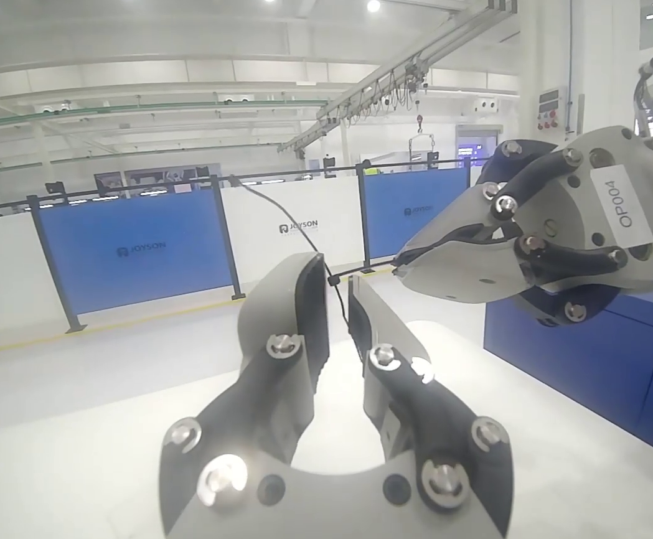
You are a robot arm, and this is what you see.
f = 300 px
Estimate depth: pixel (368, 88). 5.206m
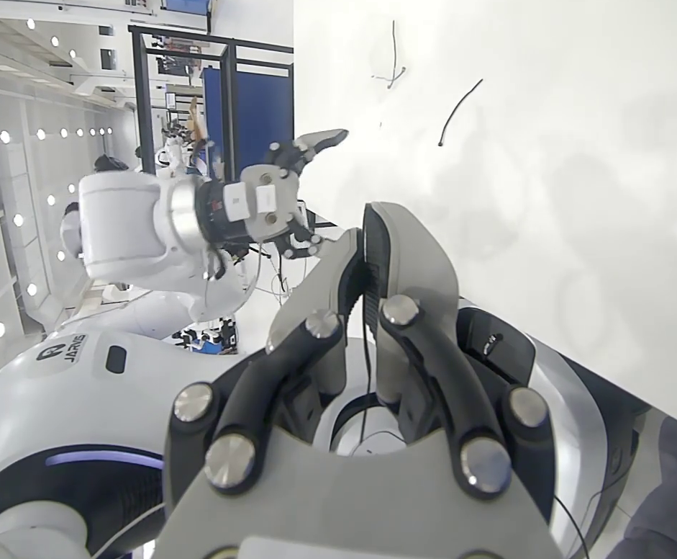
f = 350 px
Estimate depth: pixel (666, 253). 0.226m
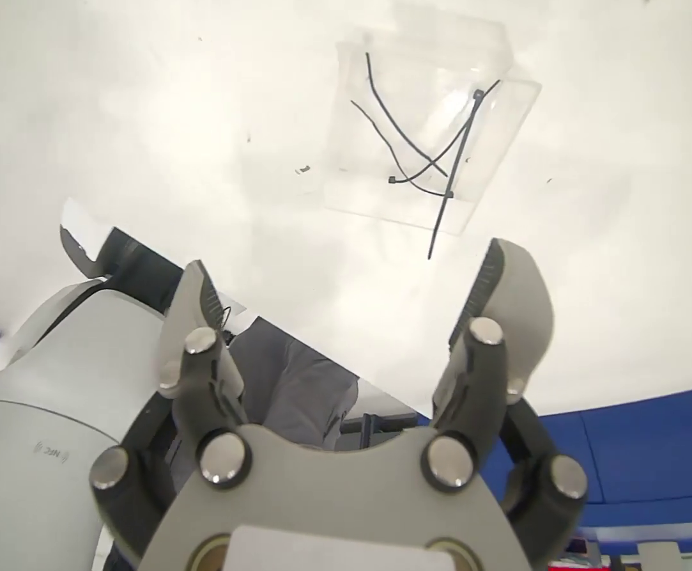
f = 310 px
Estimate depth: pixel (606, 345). 0.318m
